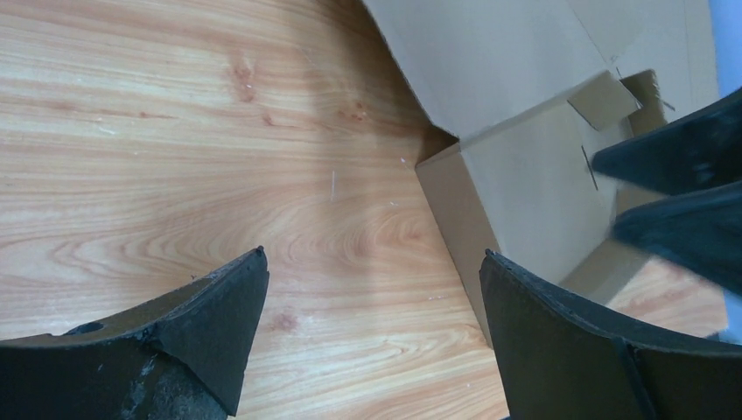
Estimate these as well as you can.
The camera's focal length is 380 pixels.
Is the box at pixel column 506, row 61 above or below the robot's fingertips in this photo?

Above.

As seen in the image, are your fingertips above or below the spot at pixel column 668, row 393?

Above.

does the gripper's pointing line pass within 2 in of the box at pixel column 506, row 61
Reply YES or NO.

NO.

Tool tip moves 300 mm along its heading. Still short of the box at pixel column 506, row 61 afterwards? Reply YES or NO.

NO.

